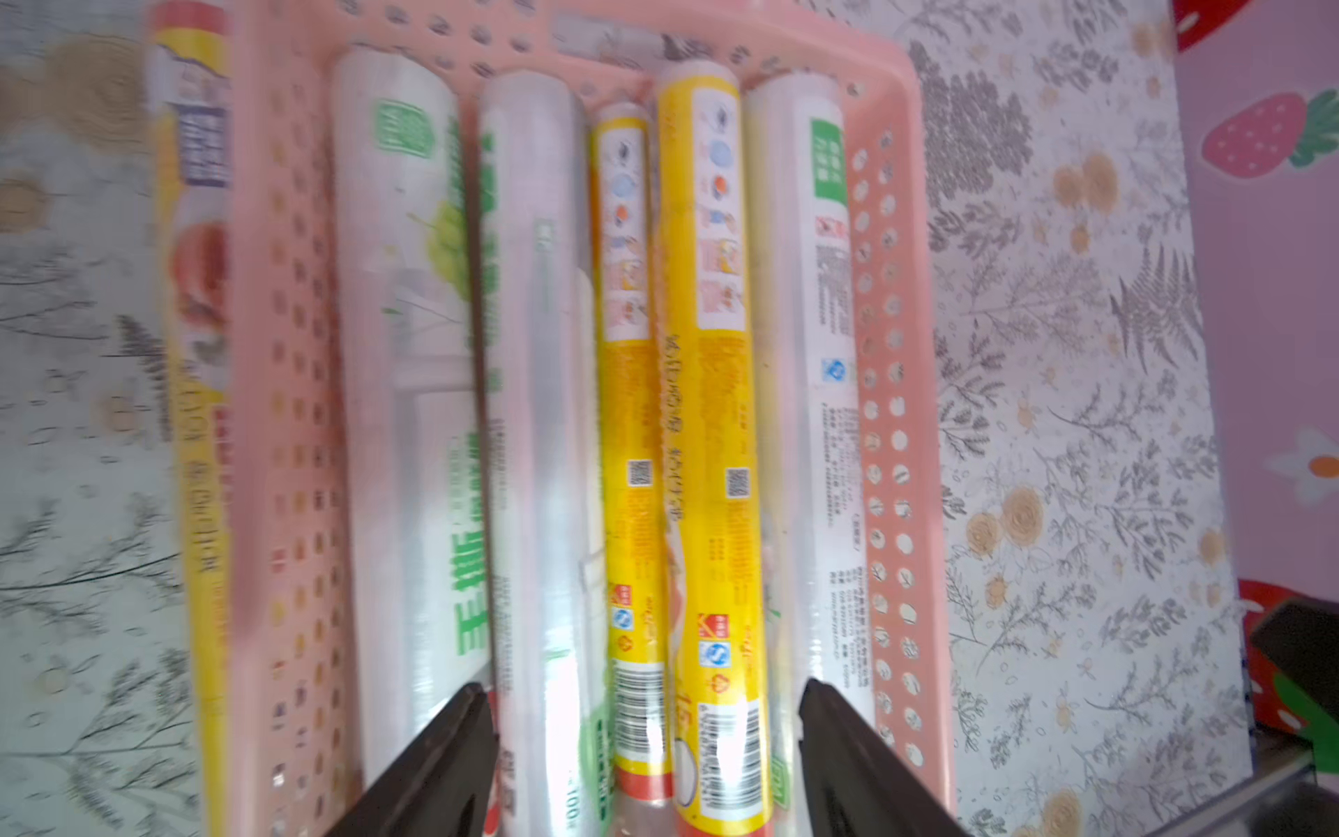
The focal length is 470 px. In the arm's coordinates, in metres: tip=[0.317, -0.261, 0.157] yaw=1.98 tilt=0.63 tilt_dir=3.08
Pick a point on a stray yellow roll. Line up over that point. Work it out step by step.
Stray yellow roll: pixel (191, 378)
Spot straight below the gripper: (576, 586)
Error right in the image ≈ -0.131 m
Error up in the image ≈ 0.074 m
Image right, in the arm's axes = (cos(yaw), sin(yaw)) = (cos(1.98), sin(1.98)) = (-0.398, 0.917)
Image up, in the arm's axes = (-sin(yaw), cos(yaw)) = (-0.917, -0.398)
Move = error right × image right + error up × image up = -0.131 × (-0.398, 0.917) + 0.074 × (-0.917, -0.398) = (-0.016, -0.150) m
Target = tip + move = (0.317, -0.261) + (-0.016, -0.150) = (0.301, -0.411) m
Distance to move = √((-0.016)² + (-0.150)²) = 0.151 m
Lined up already (within 0.02 m)? 0.151 ≥ 0.02, so no
